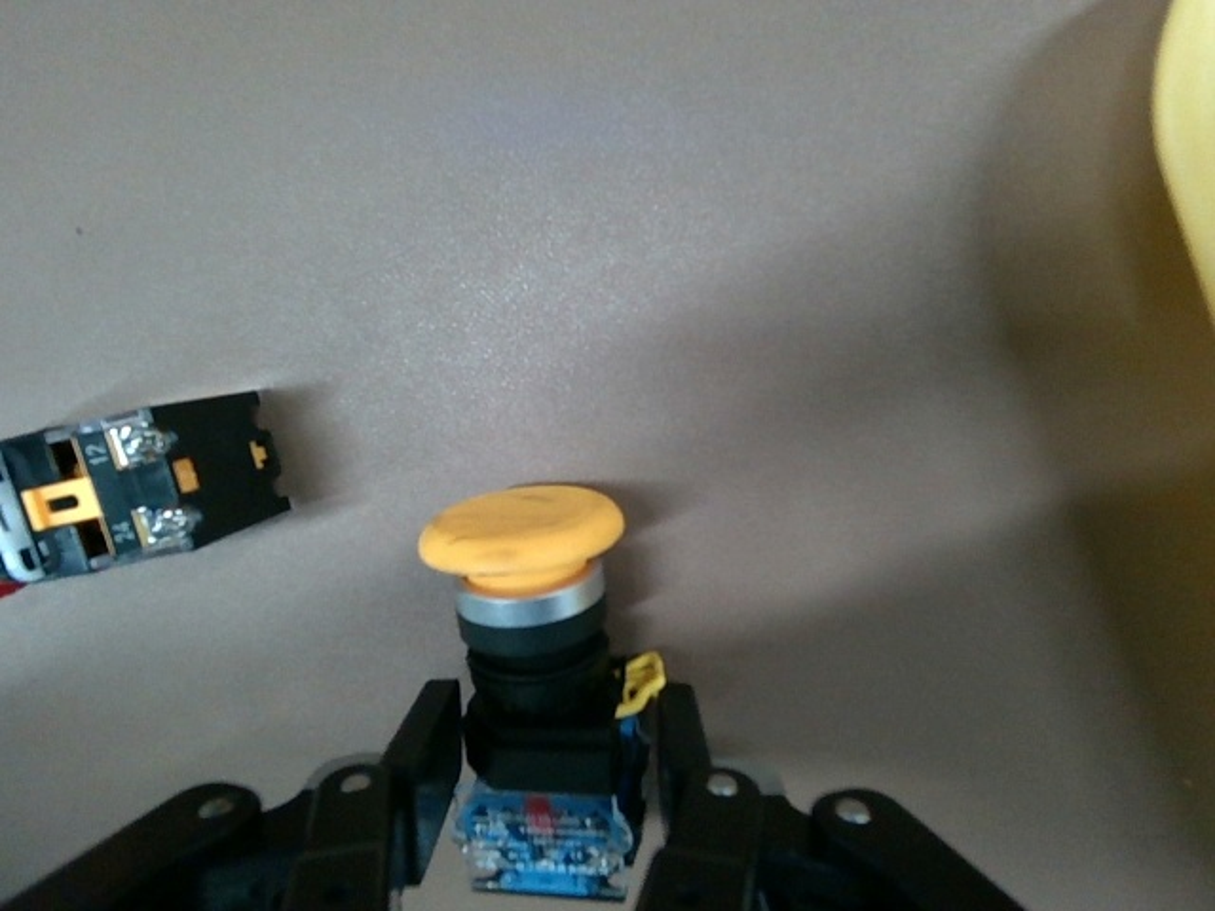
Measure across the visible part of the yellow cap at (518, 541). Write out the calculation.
True size ~ 3.7 cm
Edge pixels: (421, 558), (623, 524)
Size in pixels = sqrt((623 - 421)**2 + (558 - 524)**2) = 205 px
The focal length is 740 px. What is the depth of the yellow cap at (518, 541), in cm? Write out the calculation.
Depth = focal length * true size / size in pixels = 740 * 3.7 / 205 = 13.4 cm
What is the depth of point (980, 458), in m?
0.14
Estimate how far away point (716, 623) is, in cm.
15.8
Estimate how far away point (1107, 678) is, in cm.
14.3
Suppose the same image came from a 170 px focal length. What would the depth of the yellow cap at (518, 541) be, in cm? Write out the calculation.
Depth = focal length * true size / size in pixels = 170 * 3.7 / 205 = 3.1 cm
